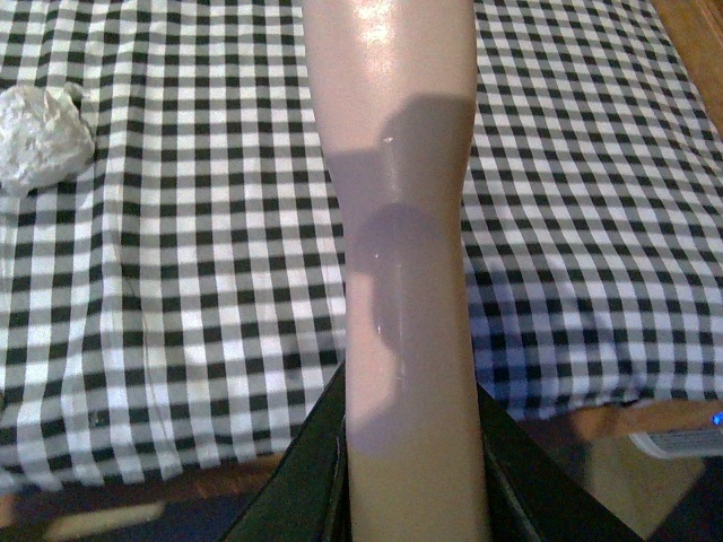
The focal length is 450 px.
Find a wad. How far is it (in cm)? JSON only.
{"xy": [40, 132], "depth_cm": 25.1}
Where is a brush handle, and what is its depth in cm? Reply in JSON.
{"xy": [394, 225], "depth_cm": 8.0}
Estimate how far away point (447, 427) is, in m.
0.072
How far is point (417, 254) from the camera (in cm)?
7.9
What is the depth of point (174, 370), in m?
0.243
